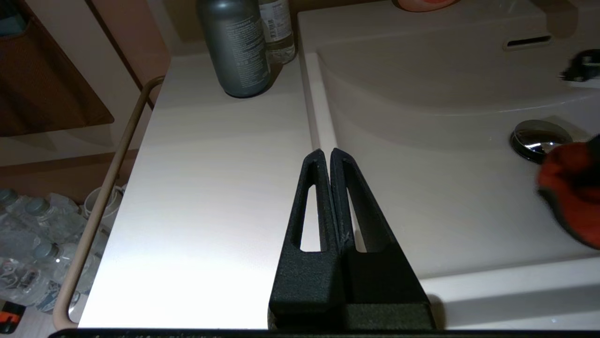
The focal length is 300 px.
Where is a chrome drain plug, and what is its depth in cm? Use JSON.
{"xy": [539, 138], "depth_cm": 40.1}
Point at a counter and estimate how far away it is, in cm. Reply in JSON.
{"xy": [211, 188], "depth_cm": 33.9}
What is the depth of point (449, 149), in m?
0.419
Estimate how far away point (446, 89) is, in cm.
45.1
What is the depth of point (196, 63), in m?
0.521
